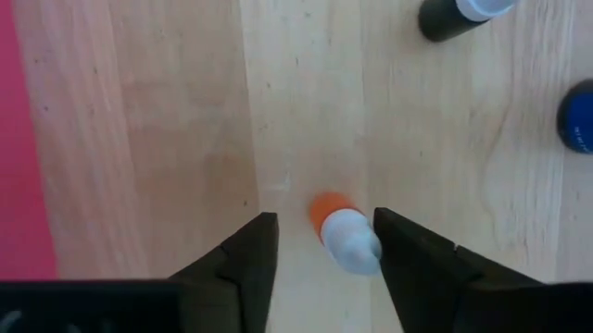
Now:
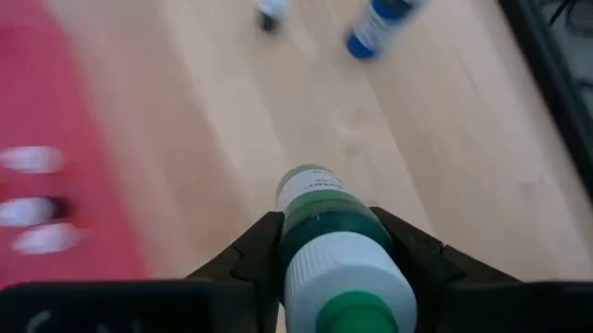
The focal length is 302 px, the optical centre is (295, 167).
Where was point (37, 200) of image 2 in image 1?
out of view
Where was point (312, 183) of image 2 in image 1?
moved
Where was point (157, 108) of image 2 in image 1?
[168, 127]
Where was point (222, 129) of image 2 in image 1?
[278, 202]
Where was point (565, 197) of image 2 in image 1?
out of view
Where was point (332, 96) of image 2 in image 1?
[487, 197]
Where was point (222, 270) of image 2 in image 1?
on the gripper
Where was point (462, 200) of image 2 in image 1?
out of view
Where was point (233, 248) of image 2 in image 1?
on the gripper
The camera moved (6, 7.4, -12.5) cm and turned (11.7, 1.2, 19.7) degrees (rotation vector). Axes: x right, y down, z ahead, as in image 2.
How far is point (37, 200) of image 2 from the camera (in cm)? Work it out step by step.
In image 1: out of view, so can't triangulate
Depth by eye ≈ 20.3 cm
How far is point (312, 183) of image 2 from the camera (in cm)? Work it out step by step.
In image 1: it moved, so can't triangulate
Depth by eye ≈ 10.9 cm
